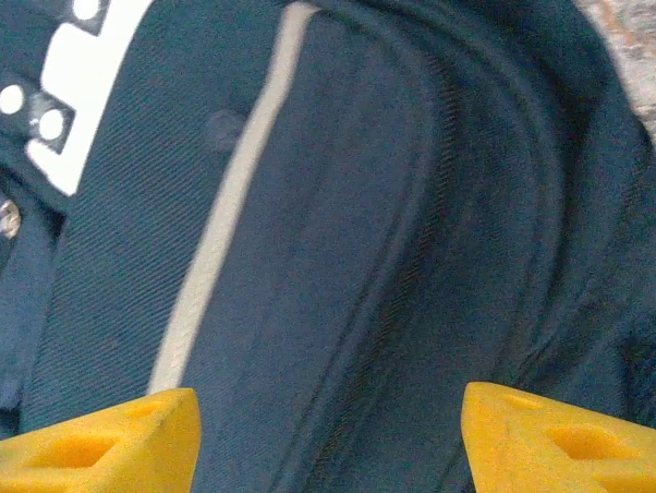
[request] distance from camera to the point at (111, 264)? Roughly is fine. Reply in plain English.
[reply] Around 0.18 m.
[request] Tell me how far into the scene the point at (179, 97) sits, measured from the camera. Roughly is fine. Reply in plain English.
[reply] Roughly 0.17 m from the viewpoint.
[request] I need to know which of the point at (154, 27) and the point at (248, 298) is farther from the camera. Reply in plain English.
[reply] The point at (154, 27), it's more distant.
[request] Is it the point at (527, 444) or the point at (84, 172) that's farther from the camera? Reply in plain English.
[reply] The point at (84, 172).
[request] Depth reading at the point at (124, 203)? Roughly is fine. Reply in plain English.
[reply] Maybe 0.18 m.
